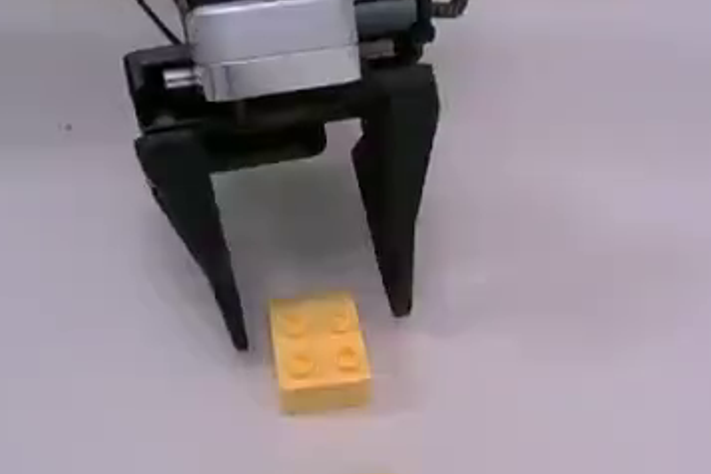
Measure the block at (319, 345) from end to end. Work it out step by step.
True span ≈ 4.0 cm
Opposite edges: (313, 298), (328, 409)
Span in pixels = √((328 - 313)² + (409 - 298)²) = 112 px
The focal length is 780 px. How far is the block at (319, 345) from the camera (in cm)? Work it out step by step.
Depth = focal length · true span / span in pixels = 780 · 4.0 / 112 = 27.9 cm
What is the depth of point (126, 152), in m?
0.345
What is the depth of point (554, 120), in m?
0.382
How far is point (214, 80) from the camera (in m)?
0.212
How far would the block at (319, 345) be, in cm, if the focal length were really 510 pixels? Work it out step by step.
Depth = focal length · true span / span in pixels = 510 · 4.0 / 112 = 18.2 cm
